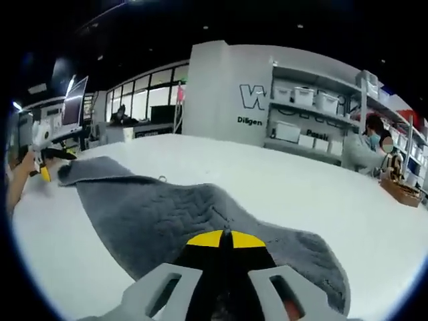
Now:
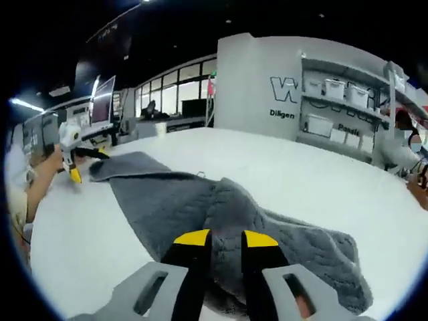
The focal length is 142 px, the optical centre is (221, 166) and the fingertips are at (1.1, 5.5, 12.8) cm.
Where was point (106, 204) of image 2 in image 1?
[73, 209]
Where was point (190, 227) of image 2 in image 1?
[151, 230]
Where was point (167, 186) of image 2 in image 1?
[129, 191]
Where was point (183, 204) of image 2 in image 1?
[144, 207]
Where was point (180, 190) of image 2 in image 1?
[141, 194]
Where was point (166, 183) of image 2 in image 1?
[129, 187]
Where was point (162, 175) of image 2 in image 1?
[125, 179]
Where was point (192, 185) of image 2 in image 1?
[153, 189]
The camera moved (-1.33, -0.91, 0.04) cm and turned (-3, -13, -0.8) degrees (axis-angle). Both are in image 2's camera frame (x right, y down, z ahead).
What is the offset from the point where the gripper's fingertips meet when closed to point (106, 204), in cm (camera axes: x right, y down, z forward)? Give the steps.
Same point in image 1: (73, 209)
Lens distortion: too large to triangulate
Depth ≈ 21.5 cm
Right of the camera ≈ -23.9 cm
Down from the camera ≈ 8.0 cm
From the fingertips = (right, down, depth) - fingertips = (-23.9, 8.0, 21.5) - (1.1, 5.5, 12.8) = (-25.0, 2.5, 8.7) cm
Between the fingers? no
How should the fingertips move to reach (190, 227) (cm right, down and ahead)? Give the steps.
Same point in image 1: (151, 230)
Lens distortion: too large to triangulate
Depth ≈ 18.2 cm
Right of the camera ≈ -4.3 cm
Down from the camera ≈ 8.5 cm
From the fingertips = (right, down, depth) - fingertips = (-4.3, 8.5, 18.2) - (1.1, 5.5, 12.8) = (-5.4, 3.0, 5.4) cm
Between the fingers? no
